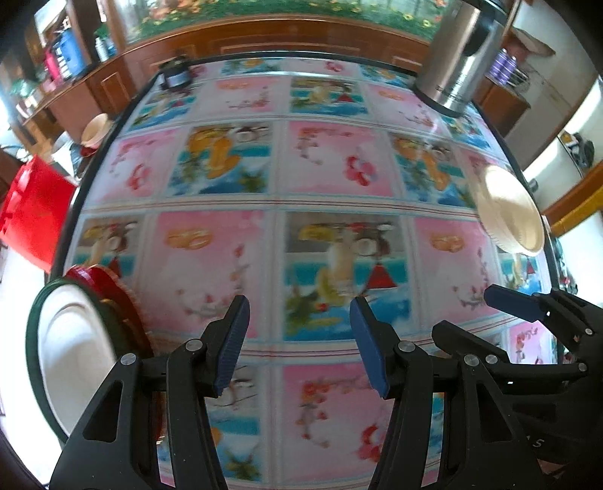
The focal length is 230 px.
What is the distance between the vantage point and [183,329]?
0.187 m

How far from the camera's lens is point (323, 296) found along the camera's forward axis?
20.6cm

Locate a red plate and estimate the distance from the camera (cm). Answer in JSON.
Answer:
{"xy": [112, 279], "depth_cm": 15.1}

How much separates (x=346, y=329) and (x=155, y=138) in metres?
0.360

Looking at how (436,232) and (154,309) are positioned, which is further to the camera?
(436,232)

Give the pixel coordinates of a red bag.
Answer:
(32, 210)

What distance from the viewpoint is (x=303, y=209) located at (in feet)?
0.778

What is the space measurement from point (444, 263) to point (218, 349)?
244 millimetres

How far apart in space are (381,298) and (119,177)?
0.366 metres

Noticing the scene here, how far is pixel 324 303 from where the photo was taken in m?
0.203

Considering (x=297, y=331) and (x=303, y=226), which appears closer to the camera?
(x=297, y=331)

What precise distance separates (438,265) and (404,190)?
0.098 metres

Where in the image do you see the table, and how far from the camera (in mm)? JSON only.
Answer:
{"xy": [323, 161], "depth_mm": 264}

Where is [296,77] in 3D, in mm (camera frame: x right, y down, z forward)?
(-5, -310, 344)

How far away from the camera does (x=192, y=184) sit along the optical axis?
0.802 ft

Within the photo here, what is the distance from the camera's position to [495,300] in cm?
12.8

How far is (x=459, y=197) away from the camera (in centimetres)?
26.1

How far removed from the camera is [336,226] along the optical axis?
0.232 meters

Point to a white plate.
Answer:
(71, 354)

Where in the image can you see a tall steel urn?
[457, 63]

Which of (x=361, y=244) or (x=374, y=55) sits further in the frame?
(x=374, y=55)

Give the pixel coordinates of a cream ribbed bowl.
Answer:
[510, 210]

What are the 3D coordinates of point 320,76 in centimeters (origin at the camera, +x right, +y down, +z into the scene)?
(4.0, -31.7, 34.9)
